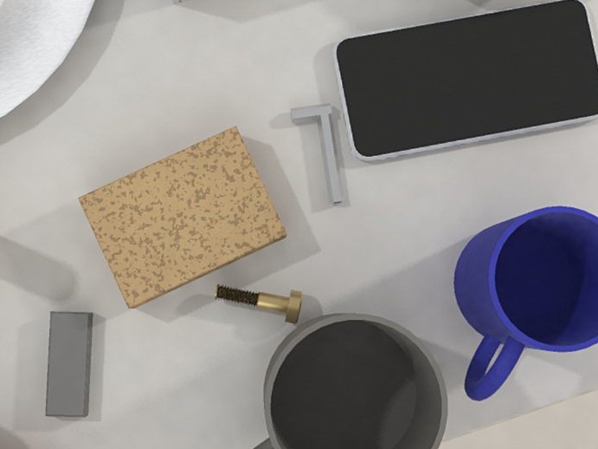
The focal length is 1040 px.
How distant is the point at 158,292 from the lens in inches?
22.64

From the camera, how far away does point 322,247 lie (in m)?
0.610

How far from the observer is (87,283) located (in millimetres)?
603

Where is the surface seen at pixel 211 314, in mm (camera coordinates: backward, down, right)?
(-604, 52, -51)

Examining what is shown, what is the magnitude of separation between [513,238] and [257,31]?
19.5cm

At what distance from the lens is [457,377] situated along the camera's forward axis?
0.607m

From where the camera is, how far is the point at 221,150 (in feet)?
1.912

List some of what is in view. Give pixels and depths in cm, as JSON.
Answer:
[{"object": "mug", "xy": [350, 402], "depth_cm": 59.9}, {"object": "hex key", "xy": [326, 146], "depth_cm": 60.7}, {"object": "block", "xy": [68, 364], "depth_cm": 58.7}, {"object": "box", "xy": [183, 217], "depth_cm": 57.9}]

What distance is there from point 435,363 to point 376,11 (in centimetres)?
22.3

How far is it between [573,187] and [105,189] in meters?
0.274

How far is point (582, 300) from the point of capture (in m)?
0.587

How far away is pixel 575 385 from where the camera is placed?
0.609m

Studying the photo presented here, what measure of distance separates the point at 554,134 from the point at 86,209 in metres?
0.277

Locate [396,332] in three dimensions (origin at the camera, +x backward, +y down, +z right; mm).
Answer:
(-538, 56, 51)

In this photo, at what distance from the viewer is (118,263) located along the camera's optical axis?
576mm
